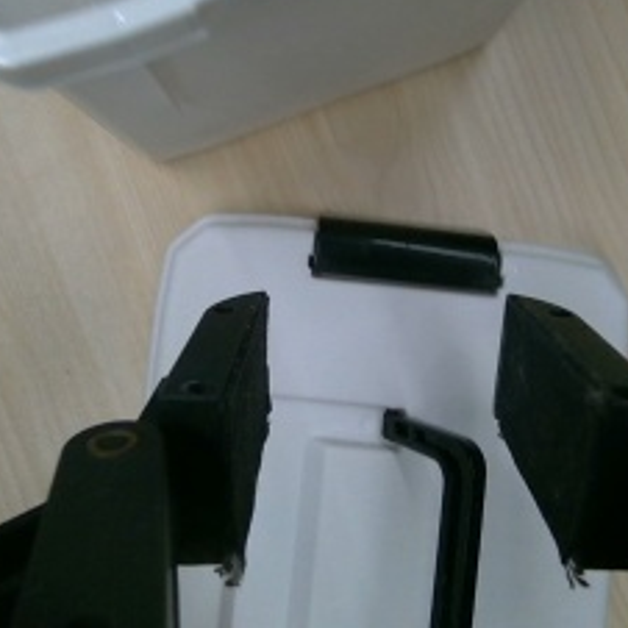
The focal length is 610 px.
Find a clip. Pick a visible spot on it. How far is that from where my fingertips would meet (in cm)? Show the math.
Where the fingertips would meet: at (371, 340), depth: about 11.2 cm
Clip: at (407, 254), depth: about 21.7 cm
Ahead = object depth - fingertip depth = 21.7 - 11.2 = 10.5 cm
Right of the fingertips: about 2.1 cm
Down from the fingertips: about -2.3 cm
Total distance = sqrt(ahead^2 + right^2 + down^2) = sqrt(10.5^2 + 2.1^2 + (-2.3)^2) = 11.0 cm
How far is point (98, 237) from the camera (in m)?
0.24
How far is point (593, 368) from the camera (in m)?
0.08
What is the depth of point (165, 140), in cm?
21.1
